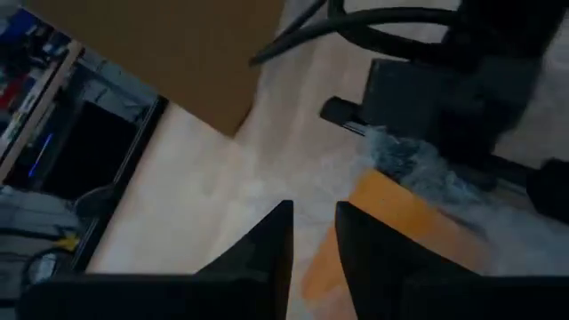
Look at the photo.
What's the distance from my viewpoint to pixel (425, 219)?
=> 17.9 cm.
Estimate the camera's range to pixel (359, 269).
=> 8.0 cm.
Please compute the straight-line distance between pixel (359, 269) and pixel (127, 14).
=> 30.9 cm.
Tell me the distance from the camera to pixel (249, 188).
=> 35.4 cm.
What's the length of the vector from pixel (212, 74) to pixel (249, 188)?
=> 14.4 cm.
Need to know the nearer one: pixel (521, 81) or pixel (203, 180).
=> Pixel (521, 81).
What depth would a depth sensor at the camera report for pixel (212, 74)?
=> 33.9 cm.
Distance, pixel (203, 180) to pixel (425, 219)?
=> 31.2 cm.
